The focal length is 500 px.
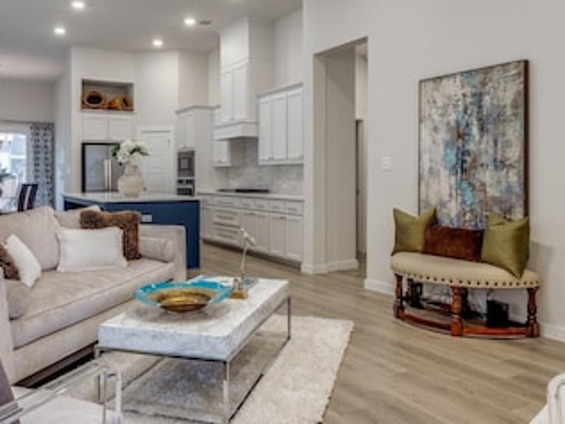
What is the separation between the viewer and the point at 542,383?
2.97m

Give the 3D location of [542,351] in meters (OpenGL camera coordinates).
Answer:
(1.68, -0.90, -3.51)

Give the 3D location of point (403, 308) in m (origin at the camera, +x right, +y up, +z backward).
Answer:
(0.97, -0.78, -4.27)

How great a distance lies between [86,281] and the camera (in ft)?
10.0

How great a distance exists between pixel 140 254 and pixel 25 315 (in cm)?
148

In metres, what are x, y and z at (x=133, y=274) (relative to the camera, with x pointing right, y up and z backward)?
(-1.03, -0.42, -3.37)

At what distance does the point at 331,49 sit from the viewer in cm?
548

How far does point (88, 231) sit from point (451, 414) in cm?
258

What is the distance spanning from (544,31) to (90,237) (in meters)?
3.55

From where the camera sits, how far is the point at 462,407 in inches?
104

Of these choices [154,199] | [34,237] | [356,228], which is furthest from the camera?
[356,228]

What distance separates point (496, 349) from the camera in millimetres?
3520

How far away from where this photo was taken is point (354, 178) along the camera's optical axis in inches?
245

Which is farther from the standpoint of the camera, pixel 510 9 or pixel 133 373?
pixel 510 9

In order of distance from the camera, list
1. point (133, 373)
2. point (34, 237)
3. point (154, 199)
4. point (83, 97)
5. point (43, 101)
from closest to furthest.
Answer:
point (133, 373)
point (34, 237)
point (154, 199)
point (83, 97)
point (43, 101)

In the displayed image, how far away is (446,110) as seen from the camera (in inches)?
168

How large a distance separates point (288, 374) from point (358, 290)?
2.31 metres

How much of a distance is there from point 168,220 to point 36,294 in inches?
115

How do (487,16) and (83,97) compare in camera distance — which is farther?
(83,97)

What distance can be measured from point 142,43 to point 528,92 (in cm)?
655

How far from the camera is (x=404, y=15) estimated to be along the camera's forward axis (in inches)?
182

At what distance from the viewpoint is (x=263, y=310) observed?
9.16 feet
